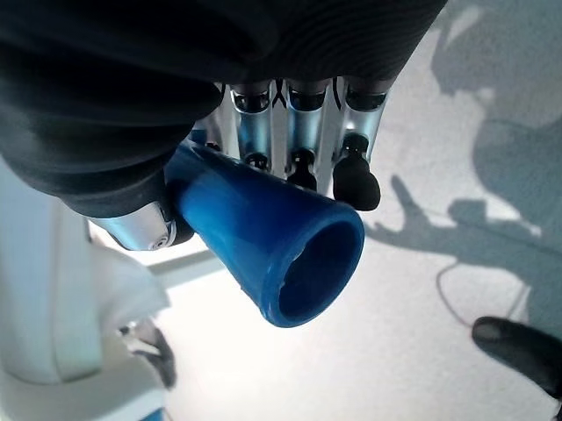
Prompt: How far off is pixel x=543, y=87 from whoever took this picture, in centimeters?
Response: 33.3cm.

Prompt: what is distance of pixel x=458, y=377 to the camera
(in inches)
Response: 19.4in.

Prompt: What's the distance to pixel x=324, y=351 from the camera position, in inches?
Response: 26.8in.

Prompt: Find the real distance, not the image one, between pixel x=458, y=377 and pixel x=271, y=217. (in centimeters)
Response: 61.0cm.

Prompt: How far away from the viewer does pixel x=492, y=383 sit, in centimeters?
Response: 46.1cm.

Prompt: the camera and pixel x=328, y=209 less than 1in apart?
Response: Nope.

